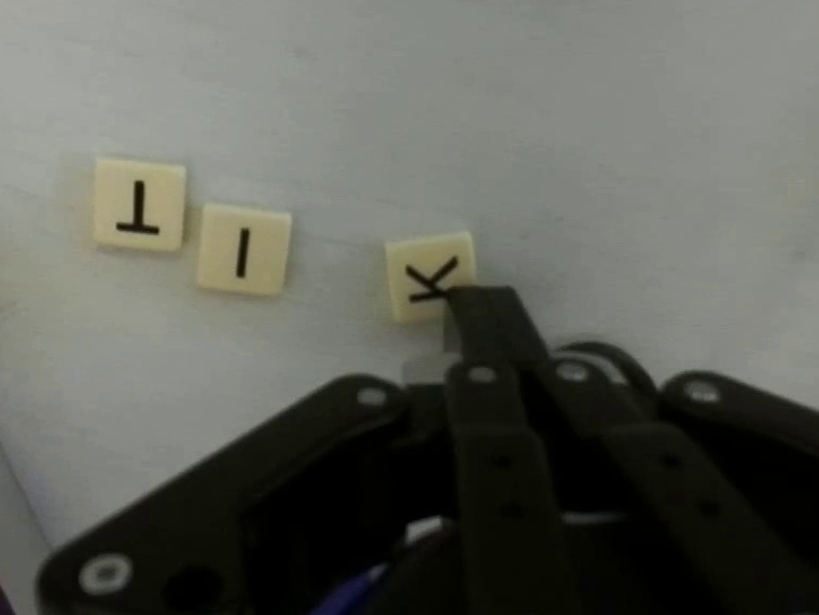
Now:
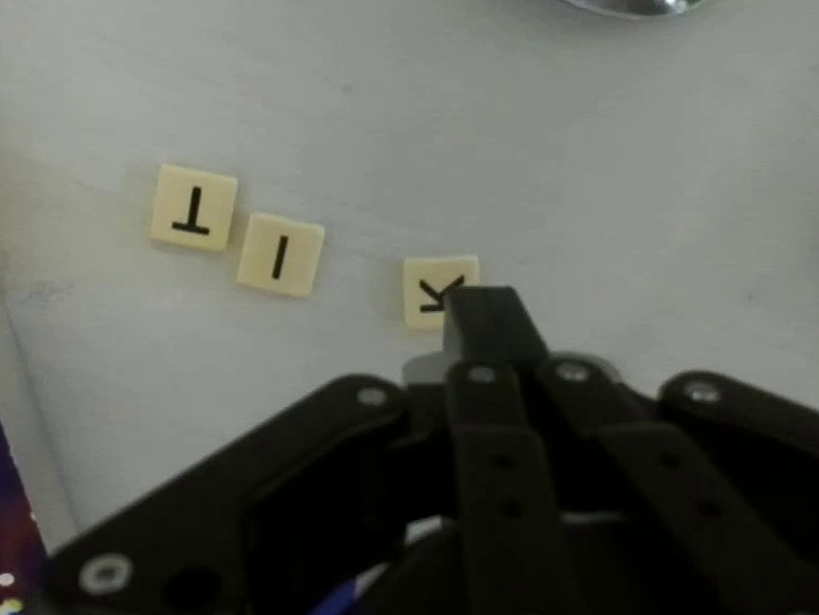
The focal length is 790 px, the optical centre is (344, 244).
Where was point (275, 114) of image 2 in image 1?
[219, 89]
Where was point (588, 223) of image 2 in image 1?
[598, 185]
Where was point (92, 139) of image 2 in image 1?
[15, 136]
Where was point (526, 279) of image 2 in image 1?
[530, 255]
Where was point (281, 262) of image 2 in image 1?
[245, 259]
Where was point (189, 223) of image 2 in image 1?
[135, 223]
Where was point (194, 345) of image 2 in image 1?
[159, 358]
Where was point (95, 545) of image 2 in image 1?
on the gripper
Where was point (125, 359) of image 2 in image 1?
[84, 379]
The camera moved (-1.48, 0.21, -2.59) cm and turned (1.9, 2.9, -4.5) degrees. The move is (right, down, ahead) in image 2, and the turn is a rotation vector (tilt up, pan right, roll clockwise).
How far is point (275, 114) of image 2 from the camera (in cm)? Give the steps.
In image 1: (219, 89)
Lens distortion: small
Corrected for the turn = (219, 89) rotated by (-1.9, -2.9, 4.5) degrees = (190, 104)
Shift in x = 190 - 275 = -85 px
Pixels from centre = 190 - 344 = -154 px
Depth = (focal length · move right - pixels from centre · move ahead) / shift = (790 · (-1.48) - (-154) · (-2.59)) / (-85) = (-1169.2 - 398.86) / (-85) = -1568.06 / (-85) = 18.4 cm
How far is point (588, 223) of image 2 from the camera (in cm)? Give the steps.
In image 1: (598, 185)
Lens distortion: small
Corrected for the turn = (598, 185) rotated by (-1.9, -2.9, 4.5) degrees = (557, 230)
Shift in x = 557 - 588 = -31 px
Pixels from centre = 557 - 344 = 213 px
Depth = (focal length · move right - pixels from centre · move ahead) / shift = (790 · (-1.48) - 213 · (-2.59)) / (-31) = (-1169.2 - (-551.67)) / (-31) = -617.53 / (-31) = 19.9 cm
